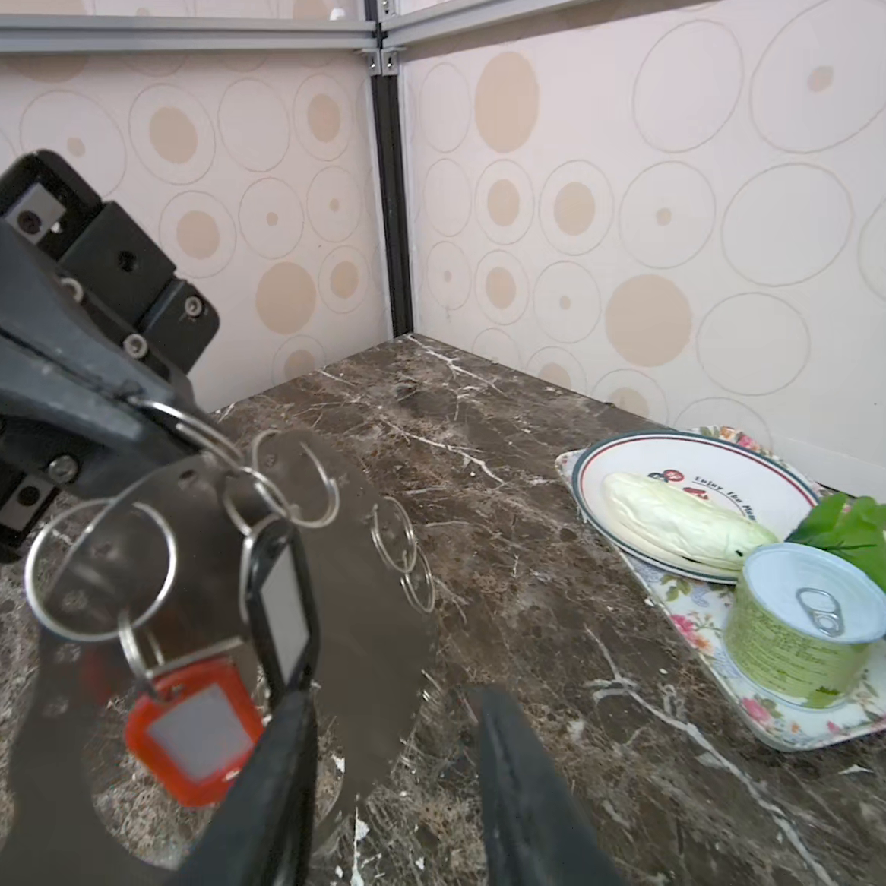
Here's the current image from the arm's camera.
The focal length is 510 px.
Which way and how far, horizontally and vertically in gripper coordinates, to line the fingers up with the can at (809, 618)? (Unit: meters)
Move 0.248 meters right and 0.143 meters down.
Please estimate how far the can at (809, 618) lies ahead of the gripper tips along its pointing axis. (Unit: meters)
0.157 meters ahead.
